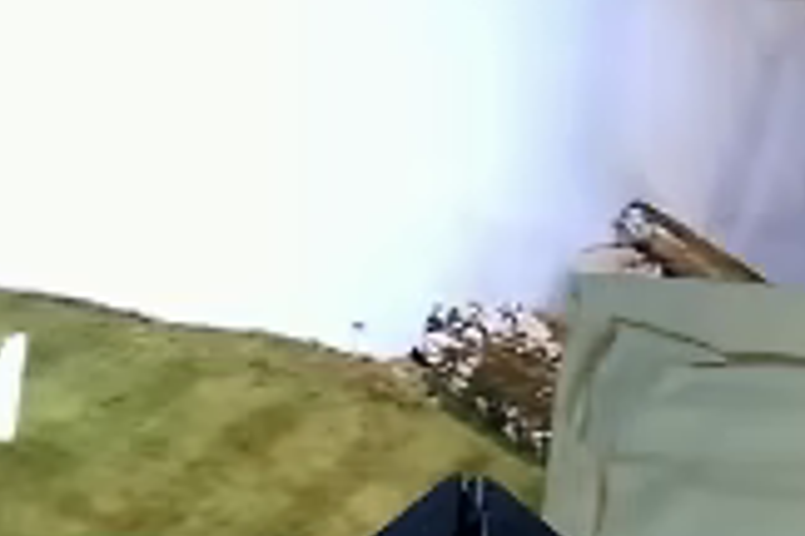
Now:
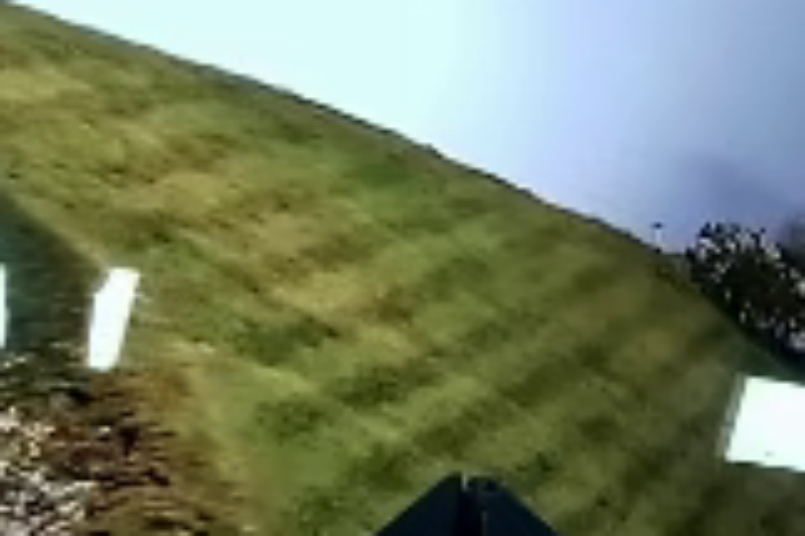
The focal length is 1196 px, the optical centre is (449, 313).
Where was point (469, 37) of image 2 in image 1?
[183, 85]
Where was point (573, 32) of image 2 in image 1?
[300, 66]
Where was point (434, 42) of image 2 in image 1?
[144, 95]
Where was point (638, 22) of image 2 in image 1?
[370, 47]
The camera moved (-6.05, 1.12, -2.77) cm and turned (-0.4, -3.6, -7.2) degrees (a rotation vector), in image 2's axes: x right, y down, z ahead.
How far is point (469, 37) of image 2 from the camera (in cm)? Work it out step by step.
Same point in image 1: (183, 85)
Lens distortion: small
Corrected for the turn = (183, 85) rotated by (0.4, 3.6, 7.2) degrees = (291, 52)
Shift in x = 291 - 469 = -178 px
Pixels from centre = 291 - 449 = -158 px
Depth = (focal length × move right - pixels from centre × move ahead) / shift = (1196 × (-6.05) - (-158) × (-2.77)) / (-178) = (-7235.8 - 437.66) / (-178) = -7673.46 / (-178) = 43.1 cm
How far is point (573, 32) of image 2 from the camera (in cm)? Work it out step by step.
Same point in image 1: (300, 66)
Lens distortion: small
Corrected for the turn = (300, 66) rotated by (0.4, 3.6, 7.2) degrees = (408, 47)
Shift in x = 408 - 573 = -165 px
Pixels from centre = 408 - 449 = -41 px
Depth = (focal length × move right - pixels from centre × move ahead) / shift = (1196 × (-6.05) - (-41) × (-2.77)) / (-165) = (-7235.8 - 113.57) / (-165) = -7349.37 / (-165) = 44.5 cm
